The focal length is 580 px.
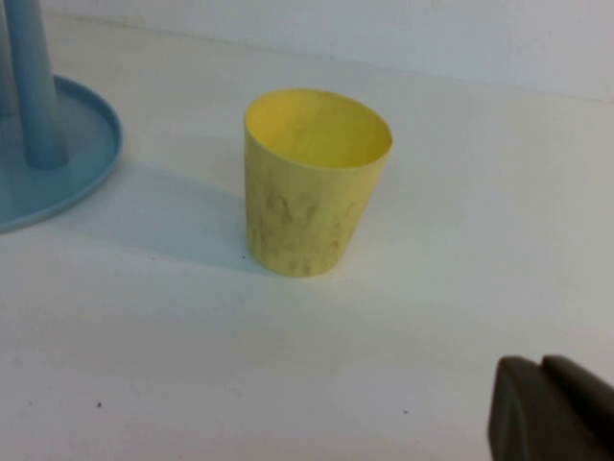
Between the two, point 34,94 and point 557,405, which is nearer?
point 557,405

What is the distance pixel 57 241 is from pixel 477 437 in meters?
0.243

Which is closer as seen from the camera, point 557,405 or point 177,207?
point 557,405

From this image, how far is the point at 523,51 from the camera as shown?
561 mm

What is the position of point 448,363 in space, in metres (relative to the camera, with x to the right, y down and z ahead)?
(0.077, 0.065, 0.314)

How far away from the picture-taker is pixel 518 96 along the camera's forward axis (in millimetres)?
575

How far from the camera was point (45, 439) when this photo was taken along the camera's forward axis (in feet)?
0.794

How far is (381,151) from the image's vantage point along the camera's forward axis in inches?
12.07

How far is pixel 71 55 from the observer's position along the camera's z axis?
1.539 ft

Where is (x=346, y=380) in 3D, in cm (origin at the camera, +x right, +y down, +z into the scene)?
(2.1, 6.9, 29.2)

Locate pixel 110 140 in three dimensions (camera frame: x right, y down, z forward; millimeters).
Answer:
(-131, -69, 395)

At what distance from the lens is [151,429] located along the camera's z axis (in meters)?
0.254

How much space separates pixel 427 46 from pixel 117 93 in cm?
29.0

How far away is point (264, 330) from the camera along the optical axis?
12.01 inches

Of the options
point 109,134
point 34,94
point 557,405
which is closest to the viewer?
point 557,405

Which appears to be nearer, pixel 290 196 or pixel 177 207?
pixel 290 196

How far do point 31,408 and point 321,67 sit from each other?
15.61 inches

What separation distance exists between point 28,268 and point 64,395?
0.266 ft

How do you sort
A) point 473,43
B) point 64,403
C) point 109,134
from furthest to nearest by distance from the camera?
point 473,43 → point 109,134 → point 64,403

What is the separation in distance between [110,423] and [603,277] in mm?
322

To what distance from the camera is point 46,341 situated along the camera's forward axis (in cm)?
27.6

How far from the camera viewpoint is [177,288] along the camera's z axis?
31.5cm

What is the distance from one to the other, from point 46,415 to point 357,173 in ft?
0.569
